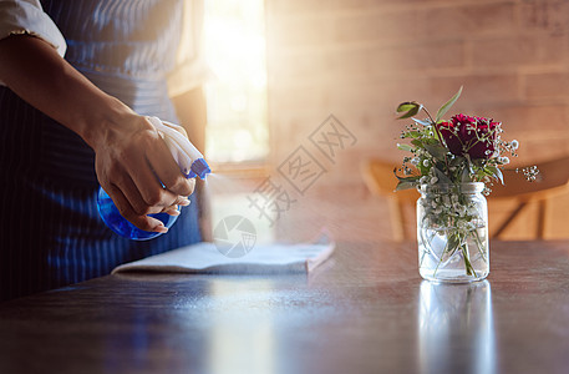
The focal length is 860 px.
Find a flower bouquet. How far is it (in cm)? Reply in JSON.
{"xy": [453, 187], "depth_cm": 110.0}
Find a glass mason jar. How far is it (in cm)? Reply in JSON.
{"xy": [452, 232], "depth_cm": 110.7}
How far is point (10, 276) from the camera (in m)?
1.30
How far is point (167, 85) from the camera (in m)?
1.53
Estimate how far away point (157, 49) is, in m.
1.48
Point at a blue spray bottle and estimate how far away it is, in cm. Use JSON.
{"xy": [186, 167], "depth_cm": 103.5}
